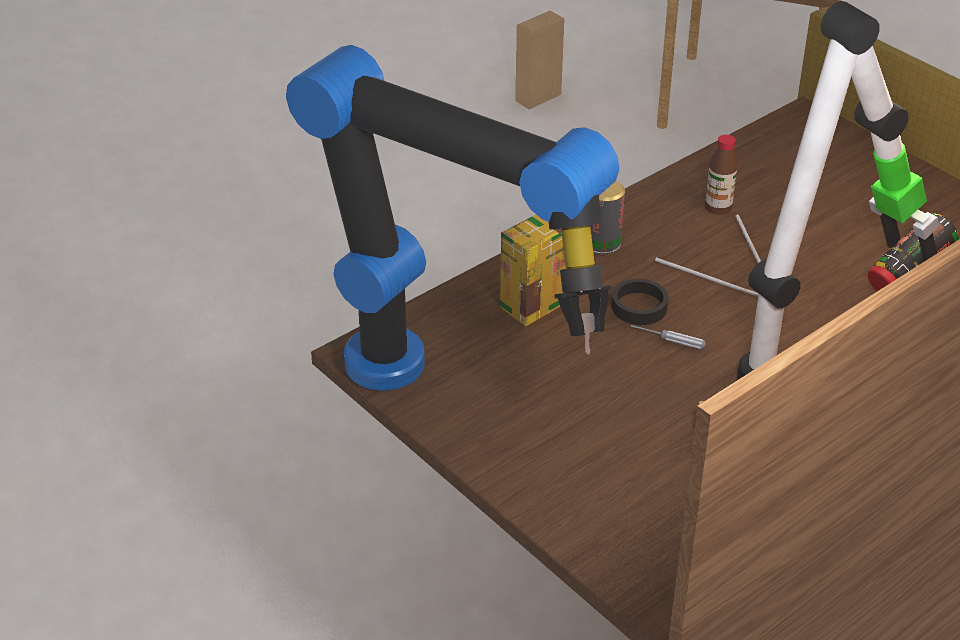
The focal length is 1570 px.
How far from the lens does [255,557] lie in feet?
10.098

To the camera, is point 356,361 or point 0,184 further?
point 0,184

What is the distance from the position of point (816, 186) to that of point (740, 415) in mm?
568

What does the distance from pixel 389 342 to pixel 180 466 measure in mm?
1011

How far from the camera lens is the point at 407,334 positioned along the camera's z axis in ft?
8.208

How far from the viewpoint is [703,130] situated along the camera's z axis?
4246 millimetres

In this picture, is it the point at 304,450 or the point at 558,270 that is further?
the point at 304,450

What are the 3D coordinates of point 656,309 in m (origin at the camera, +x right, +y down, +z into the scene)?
(0.288, -0.017, 2.568)

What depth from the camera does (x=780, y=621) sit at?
218.5 centimetres

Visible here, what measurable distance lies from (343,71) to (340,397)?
4.461 ft

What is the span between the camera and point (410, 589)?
3.016m

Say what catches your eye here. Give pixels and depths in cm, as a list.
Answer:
- bottle [722,177]: 275.7 cm
- screwdriver [678,338]: 252.8 cm

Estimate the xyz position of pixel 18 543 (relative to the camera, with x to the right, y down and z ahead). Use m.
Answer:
(-0.910, 0.441, 3.105)

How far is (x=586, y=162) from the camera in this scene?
2.119 meters

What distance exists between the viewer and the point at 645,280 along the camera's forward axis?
103.40 inches

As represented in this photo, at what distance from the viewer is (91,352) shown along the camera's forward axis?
3544 millimetres

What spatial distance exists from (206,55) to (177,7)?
309 mm
